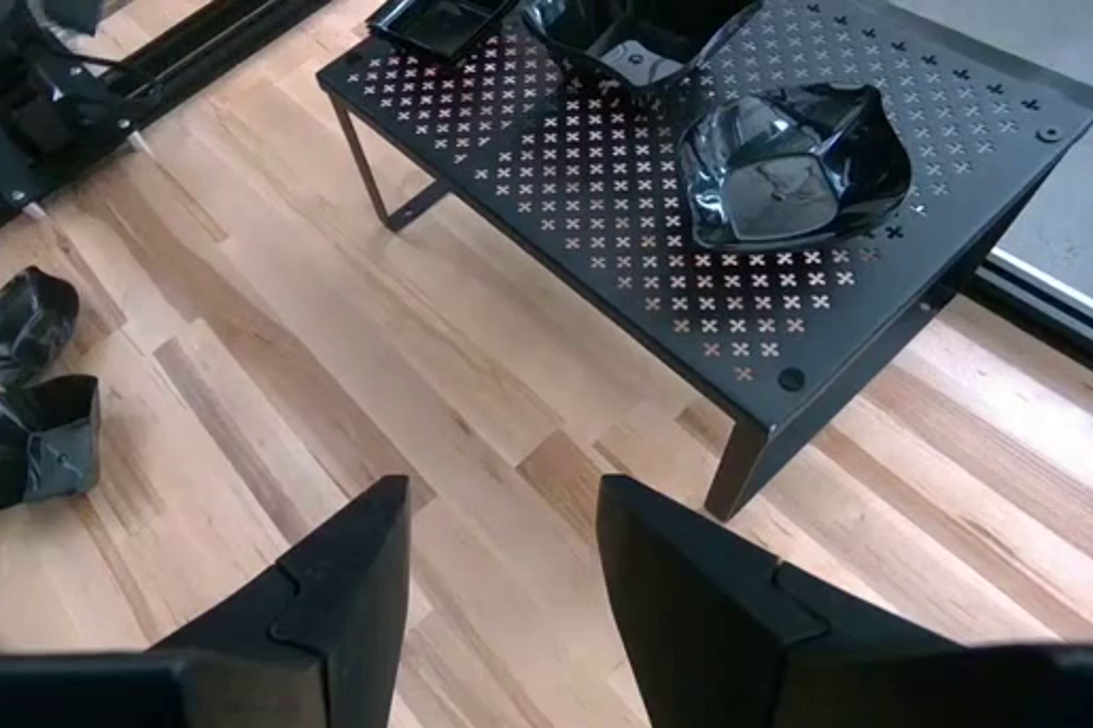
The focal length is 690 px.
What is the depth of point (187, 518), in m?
0.438
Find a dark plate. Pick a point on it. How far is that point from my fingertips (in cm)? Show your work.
Where the fingertips would meet: pixel (515, 499), depth ≈ 10.9 cm
Dark plate: pixel (442, 35), depth ≈ 36.9 cm
Forward = object depth - fingertip depth = 36.9 - 10.9 = 26.0 cm
Right of the fingertips ≈ -1.4 cm
Down from the fingertips ≈ -20.6 cm
Total distance = sqrt(forward^2 + right^2 + down^2) = sqrt(26.0^2 + (-1.4)^2 + (-20.6)^2) = 33.2 cm
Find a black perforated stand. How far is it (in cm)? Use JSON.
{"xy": [777, 327], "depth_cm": 28.2}
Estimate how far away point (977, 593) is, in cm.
34.5
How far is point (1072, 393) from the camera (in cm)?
38.1
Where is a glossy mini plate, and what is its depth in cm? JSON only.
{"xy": [639, 41], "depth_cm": 36.3}
